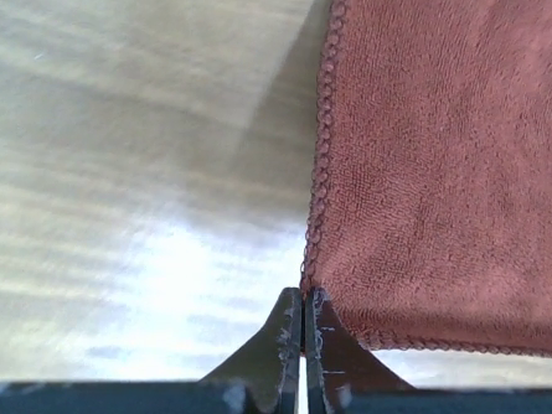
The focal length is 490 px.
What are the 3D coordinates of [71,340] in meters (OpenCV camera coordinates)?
(-0.081, 0.053, 0.192)

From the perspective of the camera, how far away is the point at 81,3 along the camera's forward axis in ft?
0.508

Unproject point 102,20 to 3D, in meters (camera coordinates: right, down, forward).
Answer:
(-0.054, -0.058, 0.157)

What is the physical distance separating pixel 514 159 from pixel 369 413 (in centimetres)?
15.1

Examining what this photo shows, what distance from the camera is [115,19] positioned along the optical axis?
157mm

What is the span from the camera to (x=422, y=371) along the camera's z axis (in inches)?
8.66

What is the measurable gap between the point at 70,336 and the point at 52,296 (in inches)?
0.72

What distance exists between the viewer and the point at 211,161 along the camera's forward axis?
176 millimetres

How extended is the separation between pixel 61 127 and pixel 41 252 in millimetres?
47

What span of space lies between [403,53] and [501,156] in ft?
0.162

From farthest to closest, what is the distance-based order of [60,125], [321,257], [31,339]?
1. [31,339]
2. [60,125]
3. [321,257]

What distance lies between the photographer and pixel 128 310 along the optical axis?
19.0 cm

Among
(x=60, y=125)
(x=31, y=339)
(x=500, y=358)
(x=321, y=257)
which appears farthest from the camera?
(x=500, y=358)

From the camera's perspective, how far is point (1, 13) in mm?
154

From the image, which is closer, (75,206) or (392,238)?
(392,238)

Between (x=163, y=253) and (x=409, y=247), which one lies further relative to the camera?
(x=163, y=253)

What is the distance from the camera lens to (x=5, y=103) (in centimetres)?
16.2

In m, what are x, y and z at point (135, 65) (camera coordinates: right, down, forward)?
(-0.045, -0.046, 0.162)

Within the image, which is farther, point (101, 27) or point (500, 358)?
point (500, 358)

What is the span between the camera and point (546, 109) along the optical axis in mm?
162

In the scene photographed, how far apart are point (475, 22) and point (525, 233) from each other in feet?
0.237

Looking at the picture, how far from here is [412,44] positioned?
14.3 centimetres

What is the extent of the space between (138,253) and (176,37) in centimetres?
7.7
